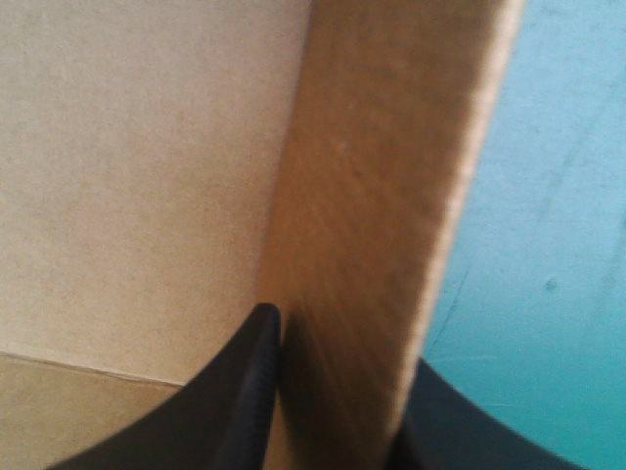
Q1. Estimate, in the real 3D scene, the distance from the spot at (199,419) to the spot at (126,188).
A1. Around 0.126 m.

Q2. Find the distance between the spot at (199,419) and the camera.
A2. Around 0.071 m.

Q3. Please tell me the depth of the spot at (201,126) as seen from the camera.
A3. Around 0.173 m.

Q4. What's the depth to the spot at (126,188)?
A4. Around 0.179 m.

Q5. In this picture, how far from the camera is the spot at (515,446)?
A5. Around 0.066 m.

